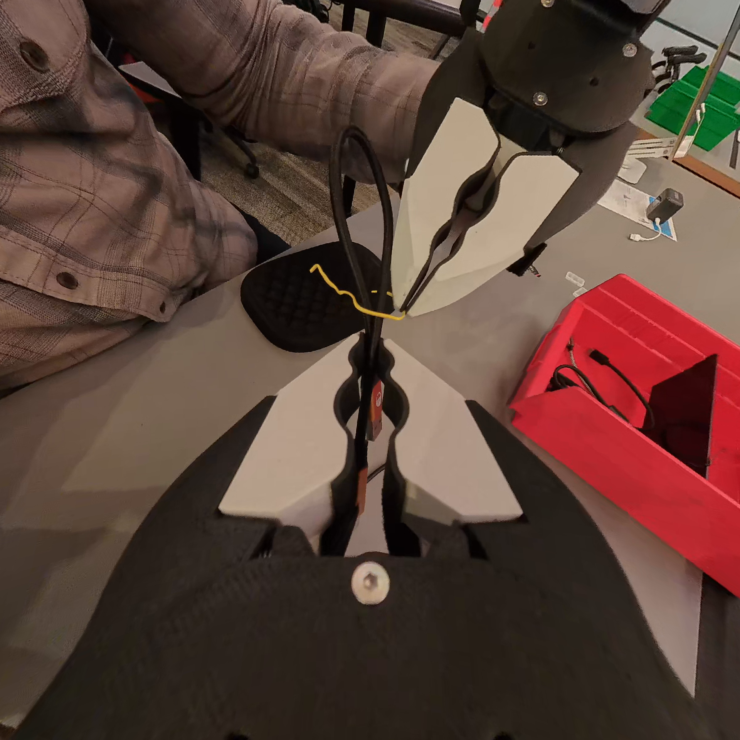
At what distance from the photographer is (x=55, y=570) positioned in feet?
0.677

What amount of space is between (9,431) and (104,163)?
22.0 centimetres

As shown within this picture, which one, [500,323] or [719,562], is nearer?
[719,562]

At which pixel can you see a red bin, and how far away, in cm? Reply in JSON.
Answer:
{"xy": [624, 424], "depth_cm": 24.7}

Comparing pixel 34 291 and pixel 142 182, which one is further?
pixel 142 182

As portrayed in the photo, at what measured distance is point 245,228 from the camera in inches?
17.96

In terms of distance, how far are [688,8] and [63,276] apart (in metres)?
5.379

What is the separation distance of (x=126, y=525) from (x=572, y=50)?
0.375m

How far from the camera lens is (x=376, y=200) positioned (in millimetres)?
1814

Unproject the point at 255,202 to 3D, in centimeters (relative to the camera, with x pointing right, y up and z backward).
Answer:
(-58.4, 85.7, -158.8)

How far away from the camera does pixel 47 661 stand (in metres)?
0.186

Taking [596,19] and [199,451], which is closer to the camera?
[596,19]

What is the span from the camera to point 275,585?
0.049 m

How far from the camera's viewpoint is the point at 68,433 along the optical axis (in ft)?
0.813

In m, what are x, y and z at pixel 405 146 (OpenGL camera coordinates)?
(0.027, 0.171, -0.237)

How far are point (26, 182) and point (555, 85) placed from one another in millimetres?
304

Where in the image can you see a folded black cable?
(385, 224)

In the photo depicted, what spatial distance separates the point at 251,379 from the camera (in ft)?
1.004

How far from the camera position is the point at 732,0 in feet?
9.134
